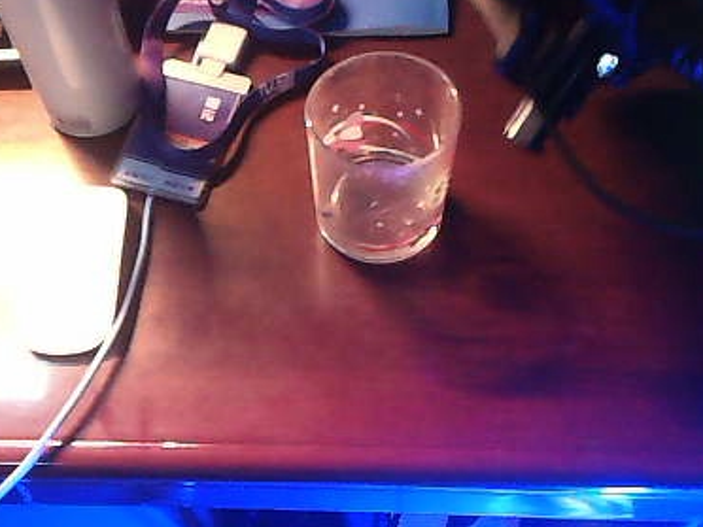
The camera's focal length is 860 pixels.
The white mouse at column 70, row 267 is how far from the camera, in mm? A rough figure will do.
around 487 mm
Is the card at column 199, row 97 less than 320 mm away from where the picture was taken? (yes/no)
no
Is pixel column 110, row 280 less than 1000 mm from the camera? (yes/no)
yes
distance from camera to pixel column 662, row 4, in mm? A rough figure will do.
around 368 mm
Okay, pixel column 38, row 289 versus pixel column 702, row 104: which one's closer to the camera?
pixel column 38, row 289
How far from the white mouse at column 70, row 267 is pixel column 110, row 280, in mm? A rough figure will do.
around 27 mm
Tell which is farther away: pixel column 235, row 153 or pixel column 352, row 169.
pixel column 235, row 153
Looking at this photo, what's the depth of pixel column 288, row 484, in mm? A rough figure will do.
around 439 mm
